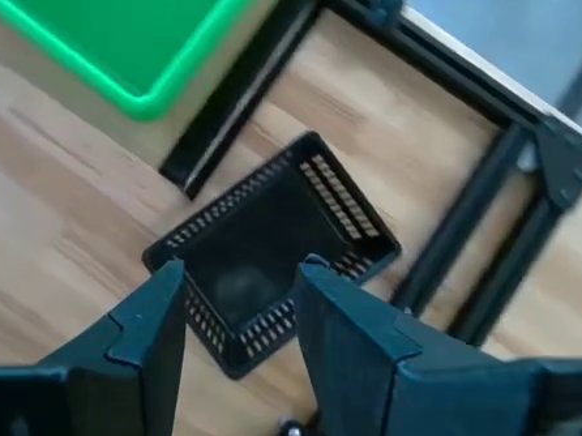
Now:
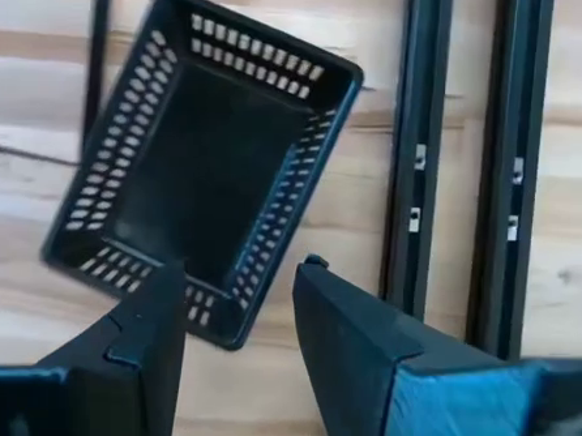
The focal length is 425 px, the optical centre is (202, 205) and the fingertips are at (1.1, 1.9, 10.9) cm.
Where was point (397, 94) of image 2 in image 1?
[412, 266]
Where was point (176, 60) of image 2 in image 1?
[286, 166]
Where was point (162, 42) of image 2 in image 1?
[288, 156]
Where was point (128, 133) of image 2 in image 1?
[233, 199]
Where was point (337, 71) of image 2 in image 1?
[386, 242]
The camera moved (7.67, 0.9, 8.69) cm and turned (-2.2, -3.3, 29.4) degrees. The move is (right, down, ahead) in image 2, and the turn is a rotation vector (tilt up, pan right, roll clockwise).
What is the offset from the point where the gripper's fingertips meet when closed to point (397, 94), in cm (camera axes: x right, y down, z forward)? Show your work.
Match in image 1: (412, 266)
Lens distortion: small
Without the rotation = (412, 266) rotated by (2.2, 3.3, -29.4) degrees = (441, 131)
Disparity in x = 441 − 397 = 44 px
Pixels from centre = 441 − 202 = 239 px
Depth = (focal length × move right − pixels from centre × move ahead) / disparity = (425 × 7.67 − 239 × 8.69) / 44 = (3259.75 − 2076.91) / 44 = 1182.84 / 44 = 26.9 cm
Right of the camera = (x − centre x) × depth / focal length = (397 − 202) × 26.9 / 425 = 12.3 cm
Down from the camera = (y − centre y) × depth / focal length = (94 − 205) × 26.9 / 425 = -7.0 cm
Offset = (right, down, depth) − fingertips = (12.3, -7.0, 26.9) − (1.1, 1.9, 10.9) = (11.2, -8.9, 16.0) cm
Would the fingertips close on that exact spot? no
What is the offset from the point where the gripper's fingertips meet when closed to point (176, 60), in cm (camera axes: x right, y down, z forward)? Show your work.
Match in image 1: (286, 166)
Lens distortion: small
Without the rotation = (286, 166) rotated by (2.2, 3.3, -29.4) degrees = (276, 107)
Disparity in x = 276 − 176 = 100 px
Pixels from centre = 276 − 202 = 74 px
Depth = (focal length × move right − pixels from centre × move ahead) / disparity = (425 × 7.67 − 74 × 8.69) / 100 = (3259.75 − 643.06) / 100 = 2616.69 / 100 = 26.2 cm
Right of the camera = (x − centre x) × depth / focal length = (176 − 202) × 26.2 / 425 = -1.6 cm
Down from the camera = (y − centre y) × depth / focal length = (60 − 205) × 26.2 / 425 = -8.9 cm
Offset = (right, down, depth) − fingertips = (-1.6, -8.9, 26.2) − (1.1, 1.9, 10.9) = (-2.7, -10.8, 15.3) cm
Would the fingertips close on that exact spot? no
